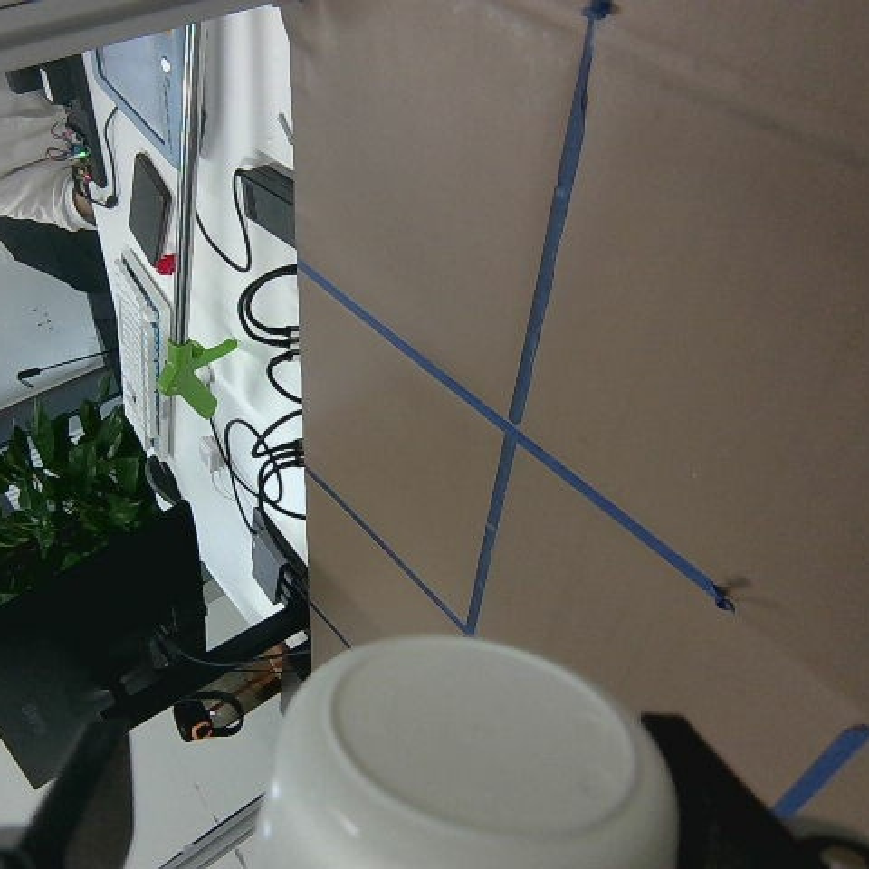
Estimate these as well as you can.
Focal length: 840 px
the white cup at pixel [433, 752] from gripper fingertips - 5 cm
